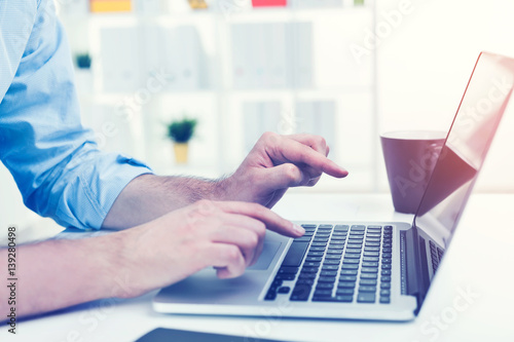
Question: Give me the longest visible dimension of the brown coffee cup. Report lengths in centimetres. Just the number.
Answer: 10.6

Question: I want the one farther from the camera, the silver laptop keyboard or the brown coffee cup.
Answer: brown coffee cup

